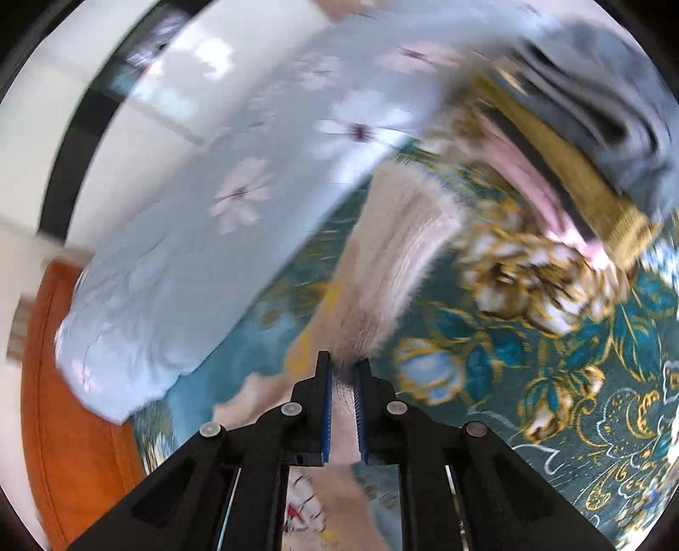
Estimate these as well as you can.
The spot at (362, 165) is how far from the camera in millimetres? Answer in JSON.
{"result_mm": 373}

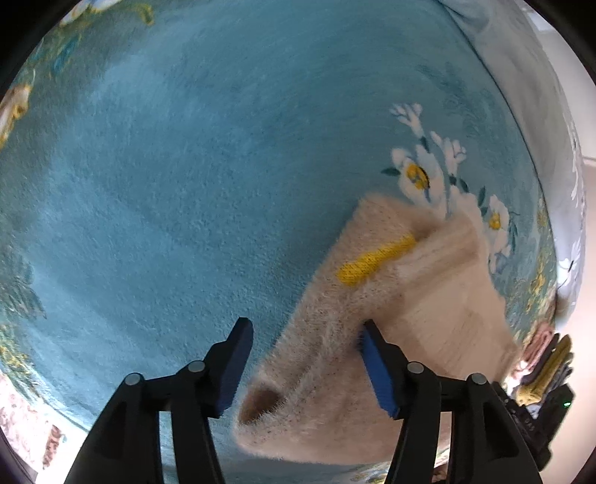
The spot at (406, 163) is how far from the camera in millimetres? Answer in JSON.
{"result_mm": 137}

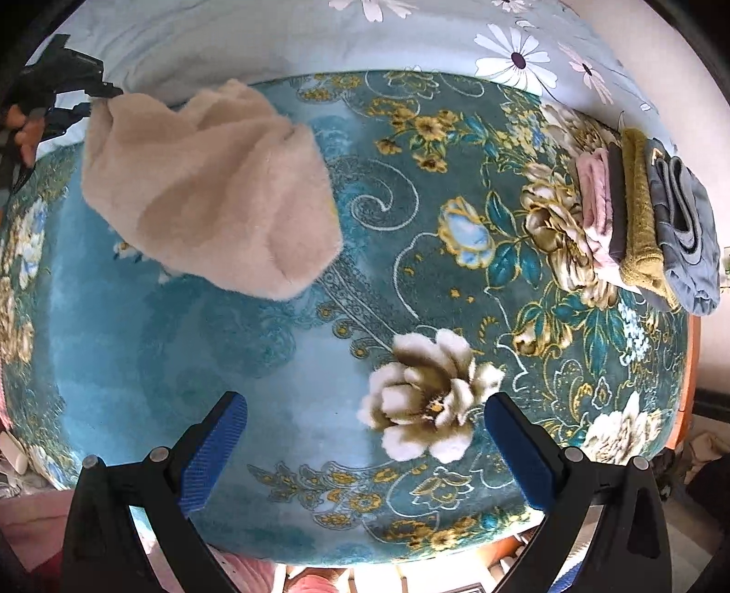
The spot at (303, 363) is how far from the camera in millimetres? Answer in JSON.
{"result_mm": 289}

